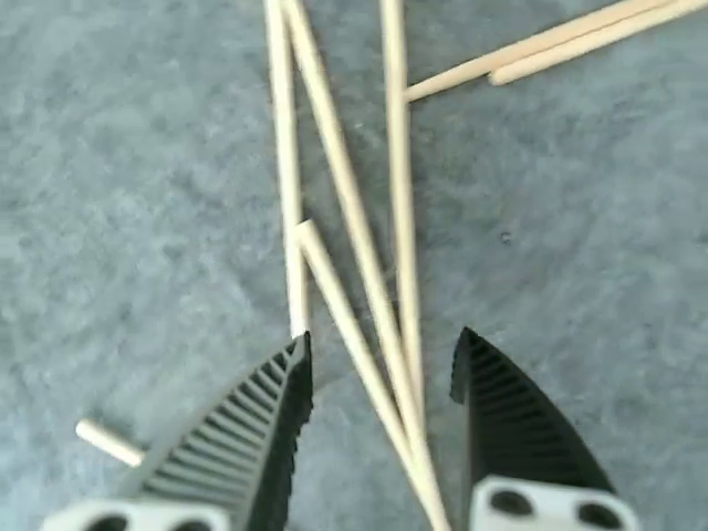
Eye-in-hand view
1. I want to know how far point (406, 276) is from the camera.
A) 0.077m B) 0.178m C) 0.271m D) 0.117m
B)
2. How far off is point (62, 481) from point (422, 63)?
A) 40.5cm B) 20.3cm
B)
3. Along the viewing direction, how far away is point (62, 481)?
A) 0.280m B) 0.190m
B)
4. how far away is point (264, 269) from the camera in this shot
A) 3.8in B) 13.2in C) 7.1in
C)
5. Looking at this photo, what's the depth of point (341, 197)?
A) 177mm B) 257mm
A)
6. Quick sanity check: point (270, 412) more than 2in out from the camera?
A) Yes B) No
A)
